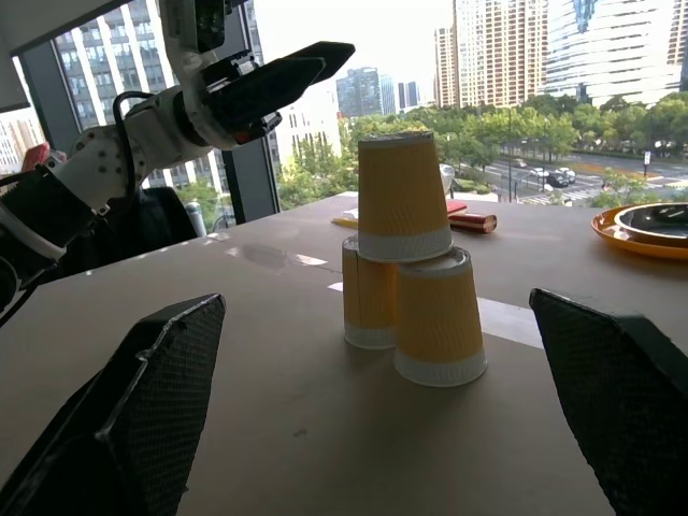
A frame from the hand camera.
Query: Of pixel (554, 347) and pixel (70, 403), which one is farther from the camera?
Result: pixel (554, 347)
Query: Let me check the distance from pixel (554, 347) to the pyramid at (403, 247). (in mm) Number only.
Result: 205
Query: what depth is the pyramid at (403, 247) at
(in mm) Number only.
Result: 296
Query: Estimate the distance that separates pixel (654, 418) and pixel (625, 257). (in mm) Number only.
Result: 491
Query: what depth is pixel (654, 418) at
(in mm) Number only.
Result: 63
Query: what's the gap in depth from pixel (189, 344) to pixel (625, 257)
(in mm) Number only.
Result: 389
Query: please estimate depth for pixel (549, 341)
(in mm) Number only.
Result: 94
